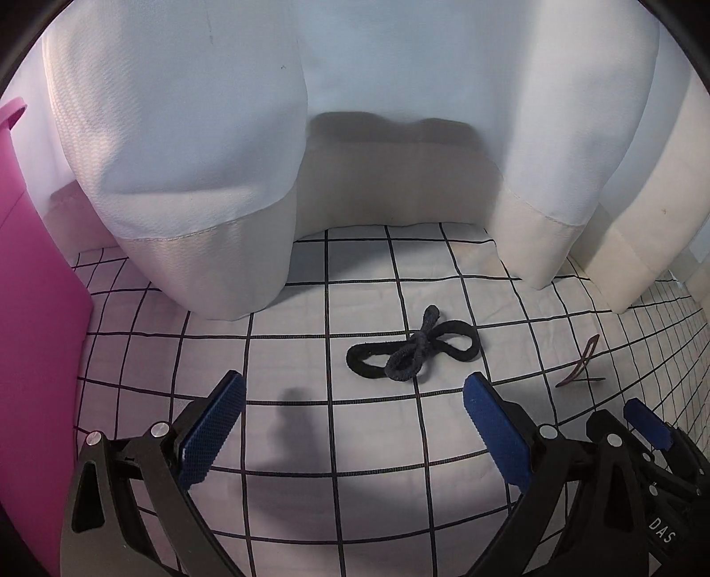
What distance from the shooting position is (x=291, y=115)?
9.5 centimetres

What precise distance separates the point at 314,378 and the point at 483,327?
0.407 feet

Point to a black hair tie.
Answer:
[462,344]

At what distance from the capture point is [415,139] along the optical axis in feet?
0.534

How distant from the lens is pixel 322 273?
0.198m

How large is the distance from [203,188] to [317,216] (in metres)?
0.109

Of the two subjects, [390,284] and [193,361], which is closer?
[193,361]

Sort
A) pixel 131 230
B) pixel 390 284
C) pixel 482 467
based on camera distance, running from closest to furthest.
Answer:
pixel 131 230, pixel 482 467, pixel 390 284

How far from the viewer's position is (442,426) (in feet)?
0.467

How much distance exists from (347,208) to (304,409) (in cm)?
14.6

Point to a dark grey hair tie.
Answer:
(411,355)

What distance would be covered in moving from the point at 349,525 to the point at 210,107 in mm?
203

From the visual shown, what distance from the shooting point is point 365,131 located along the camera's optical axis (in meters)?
0.156

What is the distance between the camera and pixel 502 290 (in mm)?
203

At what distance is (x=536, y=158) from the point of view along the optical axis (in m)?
0.114

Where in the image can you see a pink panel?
[31, 311]

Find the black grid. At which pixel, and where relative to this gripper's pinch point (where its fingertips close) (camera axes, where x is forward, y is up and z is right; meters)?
(289, 355), offset (0.030, -0.001, -0.040)

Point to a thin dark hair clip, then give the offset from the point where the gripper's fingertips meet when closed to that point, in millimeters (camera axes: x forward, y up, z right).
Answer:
(581, 364), offset (37, -24, 195)

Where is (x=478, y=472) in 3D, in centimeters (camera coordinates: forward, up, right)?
(12.6, -10.6, 7.4)

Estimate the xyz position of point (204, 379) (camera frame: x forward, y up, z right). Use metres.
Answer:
(0.145, -0.051, -0.093)

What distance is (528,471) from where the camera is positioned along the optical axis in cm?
5.3

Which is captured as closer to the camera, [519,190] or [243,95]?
[243,95]
